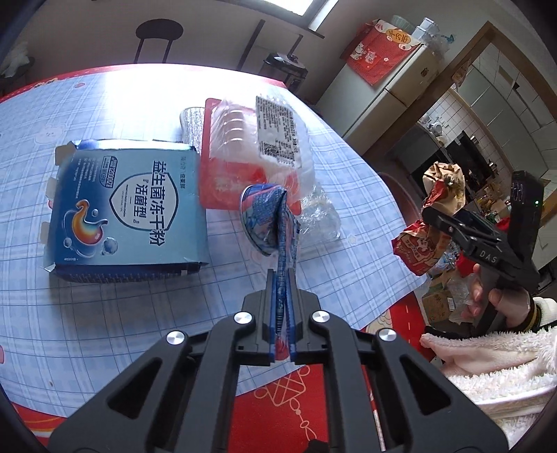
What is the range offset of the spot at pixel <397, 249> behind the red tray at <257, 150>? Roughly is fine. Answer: 68mm
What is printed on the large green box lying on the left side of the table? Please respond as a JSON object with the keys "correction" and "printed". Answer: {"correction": "The large box is blue, not green.", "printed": "a white oval containing dark lettering, beside a colourful illustration"}
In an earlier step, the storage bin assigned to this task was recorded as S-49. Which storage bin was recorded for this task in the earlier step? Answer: S-49
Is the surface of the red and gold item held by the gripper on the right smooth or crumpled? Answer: Crumpled
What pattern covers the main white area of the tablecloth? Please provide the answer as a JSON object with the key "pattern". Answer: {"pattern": "grid of thin blue lines"}
